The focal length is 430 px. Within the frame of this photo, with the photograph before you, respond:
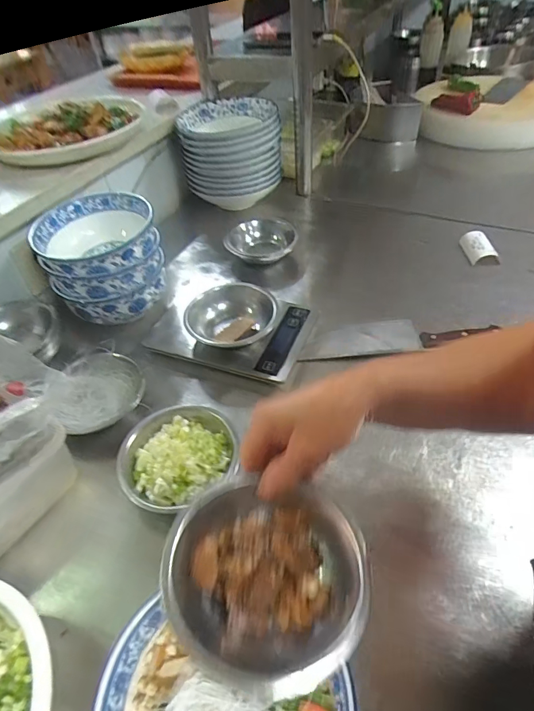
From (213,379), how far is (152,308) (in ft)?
0.51

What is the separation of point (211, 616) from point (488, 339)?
0.941ft

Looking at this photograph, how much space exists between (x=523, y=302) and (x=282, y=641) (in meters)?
0.63

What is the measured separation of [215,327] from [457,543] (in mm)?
401

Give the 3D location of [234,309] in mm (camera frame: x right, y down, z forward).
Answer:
(-48, -68, 642)

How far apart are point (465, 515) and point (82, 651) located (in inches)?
15.43

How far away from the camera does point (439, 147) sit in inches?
45.23

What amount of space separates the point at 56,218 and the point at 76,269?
0.14m

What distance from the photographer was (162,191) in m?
0.89

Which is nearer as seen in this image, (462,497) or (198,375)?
(462,497)

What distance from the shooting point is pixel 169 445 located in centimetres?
47.4

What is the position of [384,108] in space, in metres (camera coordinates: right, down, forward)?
(0.314, -0.662, 1.150)

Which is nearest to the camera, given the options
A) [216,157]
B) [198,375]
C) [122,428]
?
[122,428]

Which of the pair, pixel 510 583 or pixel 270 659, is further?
pixel 510 583

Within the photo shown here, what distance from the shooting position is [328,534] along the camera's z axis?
0.32m

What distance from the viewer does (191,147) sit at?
84.9 centimetres

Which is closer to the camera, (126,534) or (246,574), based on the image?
(246,574)

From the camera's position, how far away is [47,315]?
2.062ft

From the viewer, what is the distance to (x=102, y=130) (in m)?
0.75

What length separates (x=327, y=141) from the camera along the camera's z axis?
3.666 feet

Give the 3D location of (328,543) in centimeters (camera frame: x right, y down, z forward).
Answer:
(4.5, 13.7, 31.3)

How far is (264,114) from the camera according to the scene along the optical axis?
0.91 meters

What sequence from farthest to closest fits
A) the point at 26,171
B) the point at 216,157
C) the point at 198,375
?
the point at 216,157
the point at 26,171
the point at 198,375
